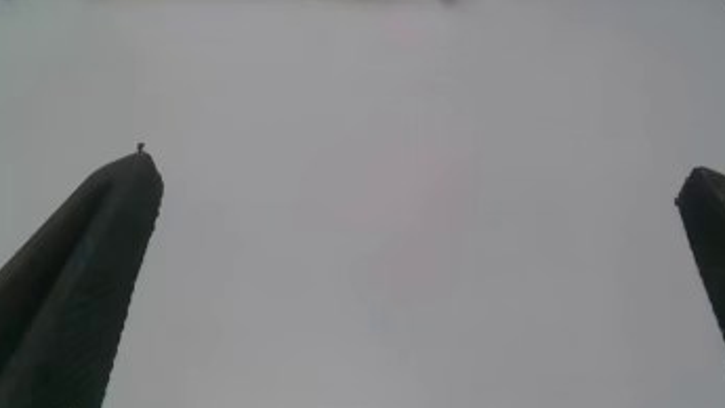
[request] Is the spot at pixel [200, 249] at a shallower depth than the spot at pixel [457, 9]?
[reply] yes
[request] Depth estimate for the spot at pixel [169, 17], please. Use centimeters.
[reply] Estimated at 44.0 cm.
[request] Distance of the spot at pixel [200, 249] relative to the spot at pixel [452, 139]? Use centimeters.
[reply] Roughly 14.3 cm.
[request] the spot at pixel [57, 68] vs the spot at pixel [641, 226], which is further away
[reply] The spot at pixel [57, 68] is further.
